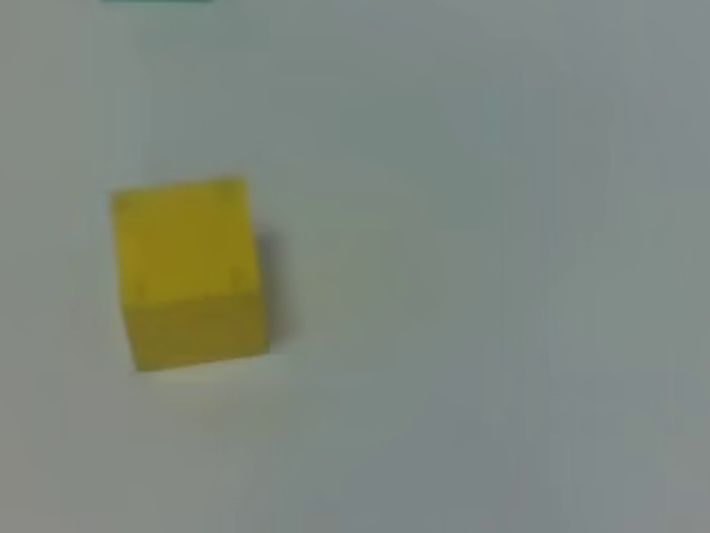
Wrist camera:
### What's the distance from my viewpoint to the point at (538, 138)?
451 millimetres

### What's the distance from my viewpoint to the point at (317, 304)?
414 millimetres

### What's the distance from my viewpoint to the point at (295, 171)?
445 millimetres

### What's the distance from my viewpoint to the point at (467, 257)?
424 millimetres

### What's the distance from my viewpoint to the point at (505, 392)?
395 millimetres

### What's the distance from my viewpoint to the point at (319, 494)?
377 millimetres

